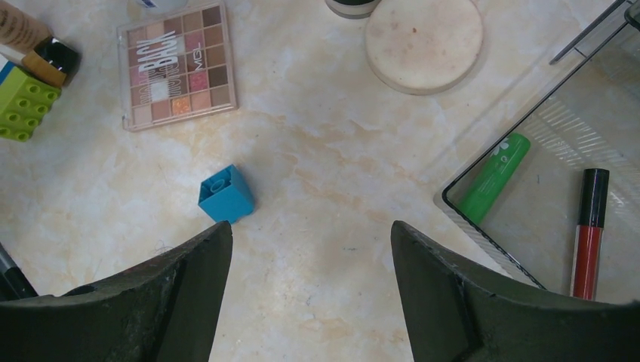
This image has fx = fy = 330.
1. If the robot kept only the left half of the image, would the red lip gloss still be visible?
no
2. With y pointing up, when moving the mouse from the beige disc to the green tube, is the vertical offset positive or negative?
negative
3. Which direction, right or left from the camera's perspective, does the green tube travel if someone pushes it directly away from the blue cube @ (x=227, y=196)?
right
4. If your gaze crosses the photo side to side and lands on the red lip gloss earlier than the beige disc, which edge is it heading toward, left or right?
left
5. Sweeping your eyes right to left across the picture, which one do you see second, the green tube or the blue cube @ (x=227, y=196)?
the blue cube
